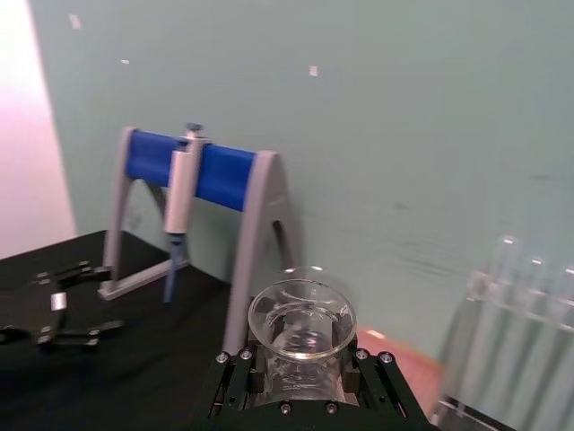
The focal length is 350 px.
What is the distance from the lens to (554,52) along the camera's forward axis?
0.282 metres

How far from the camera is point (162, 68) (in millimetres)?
595

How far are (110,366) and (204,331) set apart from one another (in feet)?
0.416

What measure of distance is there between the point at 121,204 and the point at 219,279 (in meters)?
0.216

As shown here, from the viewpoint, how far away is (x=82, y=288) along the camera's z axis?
1.985 ft

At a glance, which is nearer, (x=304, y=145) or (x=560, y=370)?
(x=560, y=370)

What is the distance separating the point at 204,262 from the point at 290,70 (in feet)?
1.284

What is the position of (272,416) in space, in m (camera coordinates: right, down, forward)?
(-0.003, 0.056, 0.098)

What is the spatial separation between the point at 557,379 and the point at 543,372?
1.1cm

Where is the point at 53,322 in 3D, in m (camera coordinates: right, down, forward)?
(-0.225, 0.104, 0.340)

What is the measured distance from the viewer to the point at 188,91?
1.869 feet

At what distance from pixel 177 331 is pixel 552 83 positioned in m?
0.518

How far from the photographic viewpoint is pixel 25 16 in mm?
842

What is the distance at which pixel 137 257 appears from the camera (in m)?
0.720

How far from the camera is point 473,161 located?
1.113 feet

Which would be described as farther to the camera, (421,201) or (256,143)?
(256,143)

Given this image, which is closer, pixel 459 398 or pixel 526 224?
pixel 526 224

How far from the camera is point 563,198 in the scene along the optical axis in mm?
303

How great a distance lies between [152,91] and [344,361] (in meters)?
0.621

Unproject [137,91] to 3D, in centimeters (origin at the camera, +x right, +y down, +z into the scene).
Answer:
(-27.6, -23.4, 66.0)

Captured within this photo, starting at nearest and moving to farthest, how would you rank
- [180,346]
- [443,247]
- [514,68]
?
1. [514,68]
2. [443,247]
3. [180,346]

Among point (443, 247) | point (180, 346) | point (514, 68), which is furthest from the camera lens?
point (180, 346)

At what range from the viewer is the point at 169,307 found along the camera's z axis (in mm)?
566
